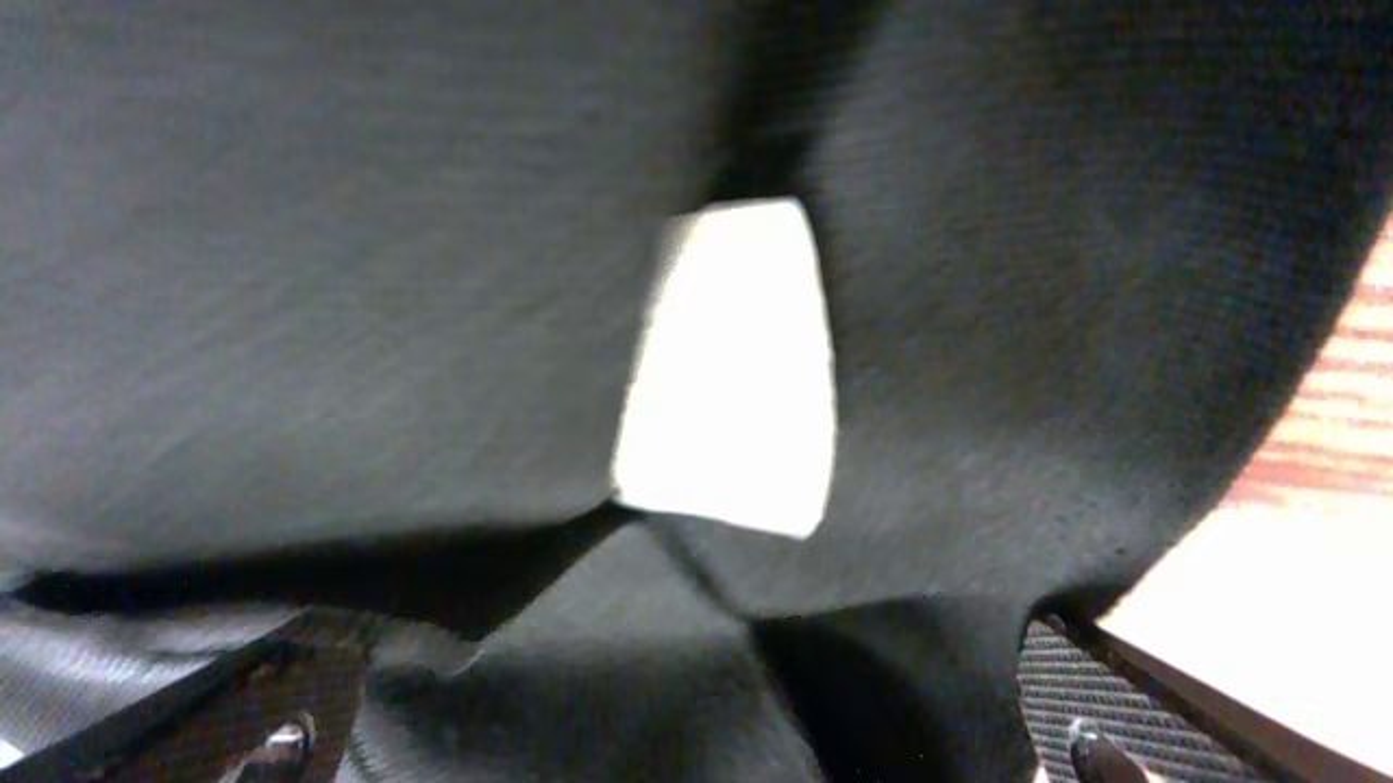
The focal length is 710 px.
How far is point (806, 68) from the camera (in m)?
0.07
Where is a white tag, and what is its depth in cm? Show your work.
Position in the image: (728, 431)
Edge pixels: (643, 340), (831, 376)
Size in pixels = √((831 − 643)² + (376 − 340)²) = 191 px
Real size ≈ 2.5 cm
Depth = focal length × real size / size in pixels = 710 × 2.5 / 191 = 9.3 cm
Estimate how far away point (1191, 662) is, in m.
0.11
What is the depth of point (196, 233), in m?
0.08
